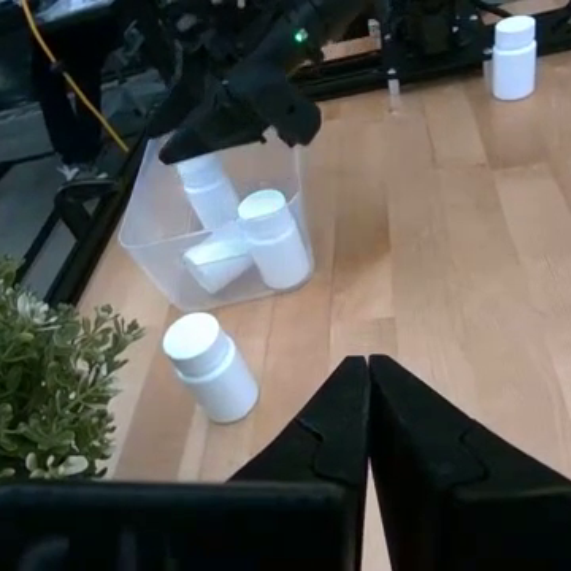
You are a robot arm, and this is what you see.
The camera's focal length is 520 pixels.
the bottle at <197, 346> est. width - 1.5 inches
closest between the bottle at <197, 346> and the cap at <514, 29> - the bottle
